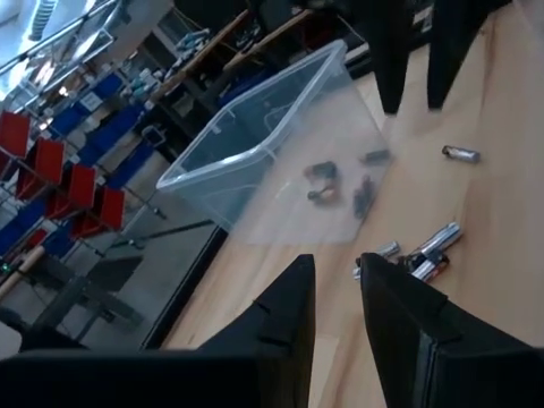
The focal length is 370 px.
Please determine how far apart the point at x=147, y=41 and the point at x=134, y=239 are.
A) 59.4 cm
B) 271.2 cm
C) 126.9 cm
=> B
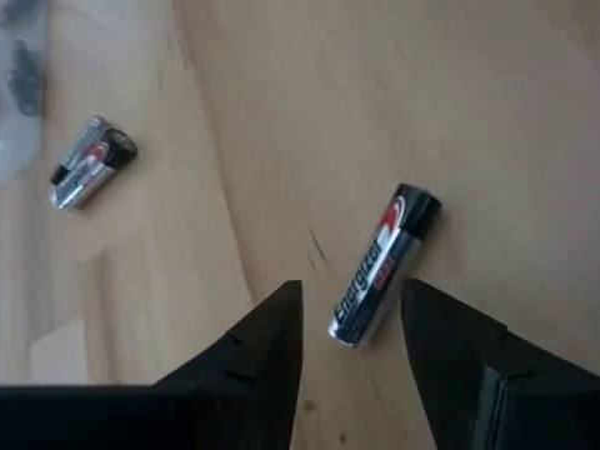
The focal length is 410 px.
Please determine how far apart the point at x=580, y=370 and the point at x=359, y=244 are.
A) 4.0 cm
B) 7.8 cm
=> B
